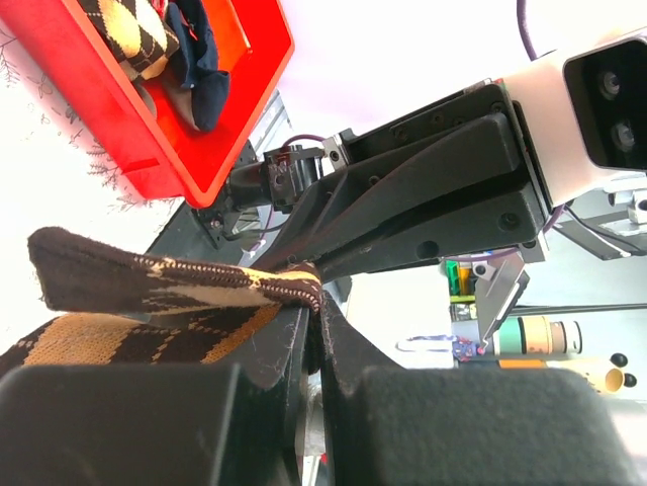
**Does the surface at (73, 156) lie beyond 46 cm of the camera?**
No.

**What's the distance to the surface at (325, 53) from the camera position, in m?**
0.702 m.

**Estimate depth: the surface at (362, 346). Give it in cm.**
8.9 cm.

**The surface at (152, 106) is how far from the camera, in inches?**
15.6 in.

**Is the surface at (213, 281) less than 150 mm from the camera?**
Yes.

